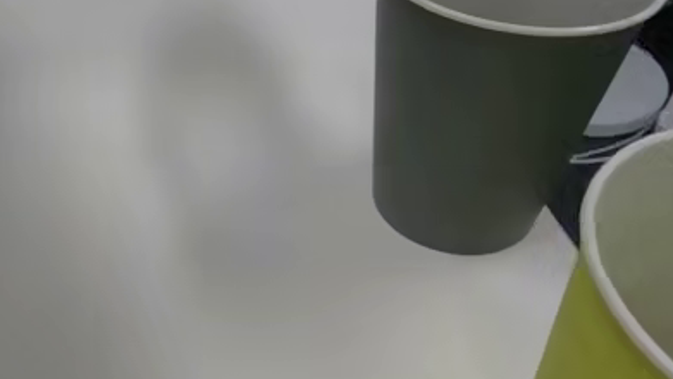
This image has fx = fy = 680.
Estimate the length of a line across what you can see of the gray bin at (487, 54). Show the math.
Actual size: about 16.9 cm
Edges: (376, 78), (612, 76)
Size in pixels = sqrt((612 - 376)^2 + (78 - 76)^2) = 236 px
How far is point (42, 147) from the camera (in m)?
0.693
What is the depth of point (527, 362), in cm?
52.9
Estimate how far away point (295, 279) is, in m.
0.586
